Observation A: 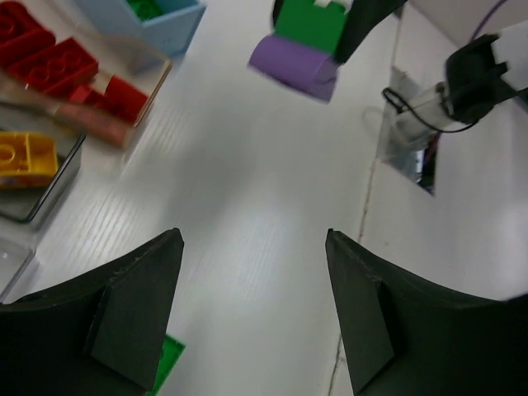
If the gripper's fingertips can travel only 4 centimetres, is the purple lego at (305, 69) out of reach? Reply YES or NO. YES
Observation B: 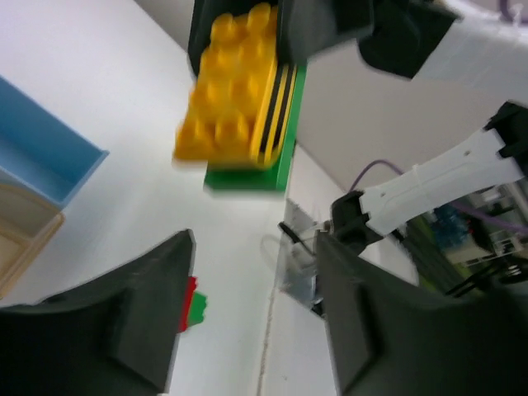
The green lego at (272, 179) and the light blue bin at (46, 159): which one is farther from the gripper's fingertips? The light blue bin
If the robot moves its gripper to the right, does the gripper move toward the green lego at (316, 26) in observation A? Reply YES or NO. YES
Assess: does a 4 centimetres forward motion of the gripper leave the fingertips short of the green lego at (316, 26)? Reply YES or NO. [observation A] YES
